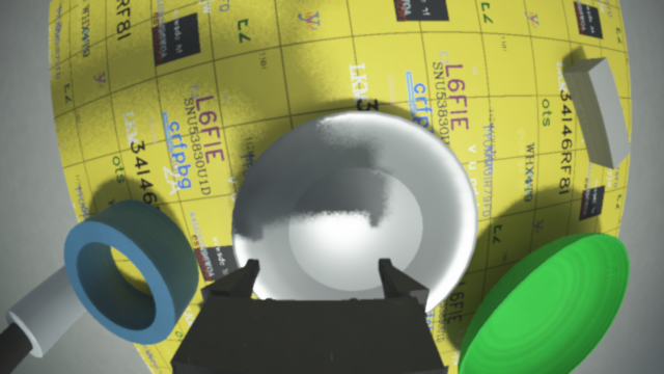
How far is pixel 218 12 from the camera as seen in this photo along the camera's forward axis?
6.41 inches

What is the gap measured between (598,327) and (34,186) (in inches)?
64.94

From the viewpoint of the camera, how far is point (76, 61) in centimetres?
16.4

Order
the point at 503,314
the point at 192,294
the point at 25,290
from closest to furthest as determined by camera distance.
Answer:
the point at 192,294 → the point at 503,314 → the point at 25,290

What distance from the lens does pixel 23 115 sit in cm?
72.1

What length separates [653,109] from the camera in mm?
749

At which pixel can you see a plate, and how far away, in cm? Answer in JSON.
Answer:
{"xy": [355, 210], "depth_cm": 19.6}

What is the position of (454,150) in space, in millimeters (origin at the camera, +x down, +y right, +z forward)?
(-25, 84, 190)

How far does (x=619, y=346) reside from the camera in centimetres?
116.5

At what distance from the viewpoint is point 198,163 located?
190 mm

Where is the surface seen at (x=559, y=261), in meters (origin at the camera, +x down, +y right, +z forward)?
(0.068, 0.210, 0.212)

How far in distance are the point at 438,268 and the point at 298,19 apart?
0.638 feet

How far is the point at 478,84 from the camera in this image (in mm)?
178

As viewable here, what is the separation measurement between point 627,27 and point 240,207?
153.2 cm

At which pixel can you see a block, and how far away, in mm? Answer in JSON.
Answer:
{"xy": [599, 111], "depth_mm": 154}

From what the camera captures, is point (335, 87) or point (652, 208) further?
point (652, 208)

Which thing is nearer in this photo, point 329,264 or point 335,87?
point 335,87

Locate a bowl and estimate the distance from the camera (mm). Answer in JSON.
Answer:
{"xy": [549, 309], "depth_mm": 229}

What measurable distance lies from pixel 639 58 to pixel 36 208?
8.812ft

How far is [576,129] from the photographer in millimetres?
186
